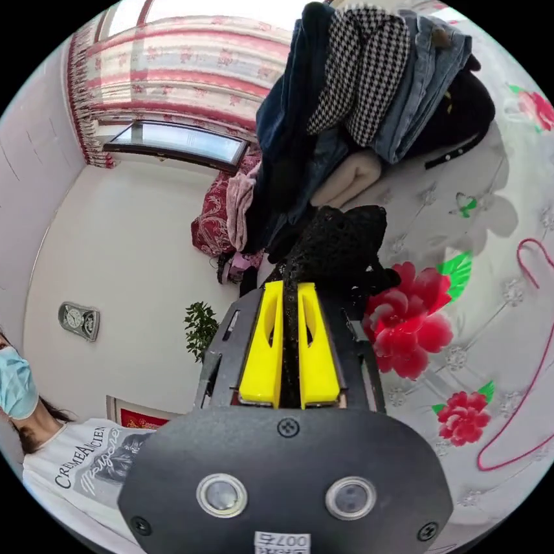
the spot at pixel 216,188 observed depth = 1.4 meters
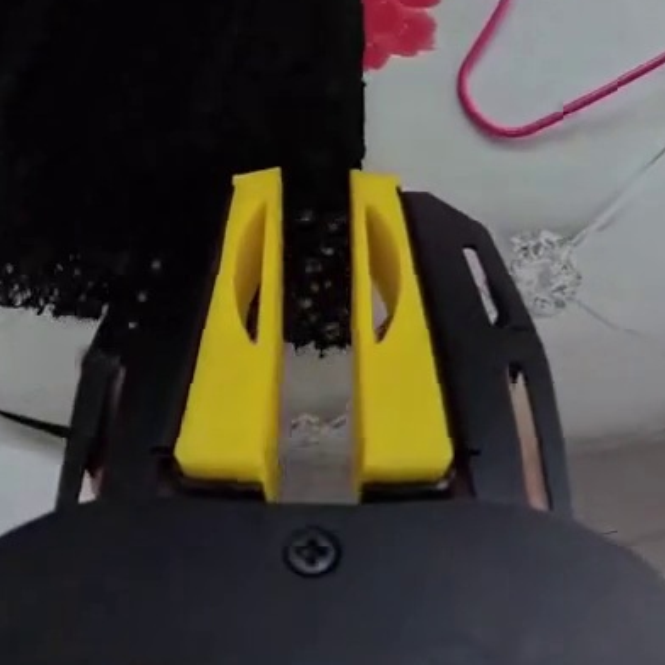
the spot at pixel 396,155 observed depth = 0.2 meters
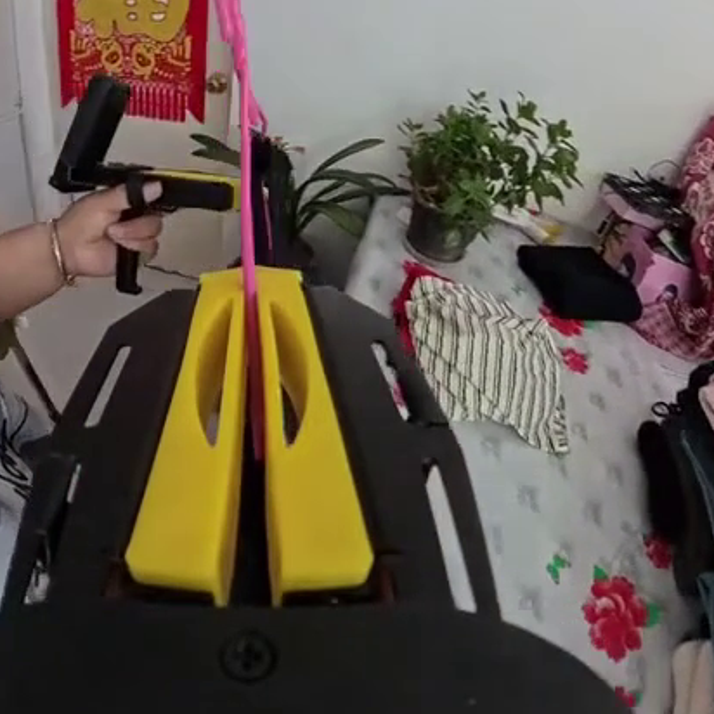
the spot at pixel 652,214 observed depth = 1.3 meters
